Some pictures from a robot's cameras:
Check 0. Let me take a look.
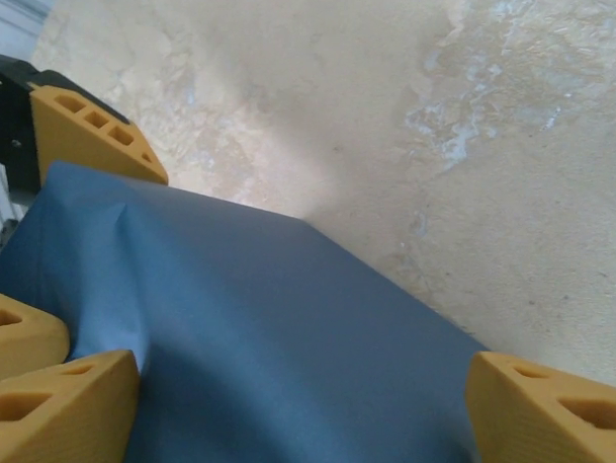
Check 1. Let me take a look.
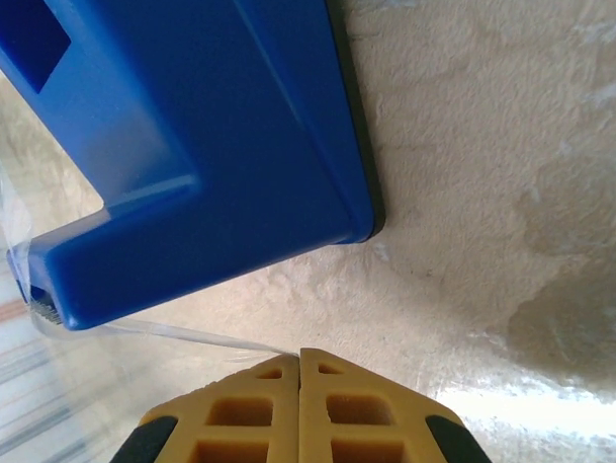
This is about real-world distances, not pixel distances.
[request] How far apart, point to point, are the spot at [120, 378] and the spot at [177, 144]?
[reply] approx 35.9 centimeters
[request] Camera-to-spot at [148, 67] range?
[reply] Looks like 5.9 centimeters.
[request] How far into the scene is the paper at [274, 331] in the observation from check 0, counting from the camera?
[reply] Its depth is about 9.1 centimeters.
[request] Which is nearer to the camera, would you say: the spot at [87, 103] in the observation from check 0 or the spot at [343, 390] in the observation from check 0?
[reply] I'd say the spot at [343, 390] in the observation from check 0.
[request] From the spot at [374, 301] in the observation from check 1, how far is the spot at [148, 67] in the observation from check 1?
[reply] Estimated: 7.7 centimeters.
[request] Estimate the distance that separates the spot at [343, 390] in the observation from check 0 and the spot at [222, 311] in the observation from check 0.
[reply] Best guess: 3.2 centimeters.
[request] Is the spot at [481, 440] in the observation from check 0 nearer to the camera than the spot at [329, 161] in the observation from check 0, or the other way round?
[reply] the spot at [481, 440] in the observation from check 0
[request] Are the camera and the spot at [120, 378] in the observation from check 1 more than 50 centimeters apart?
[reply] No.
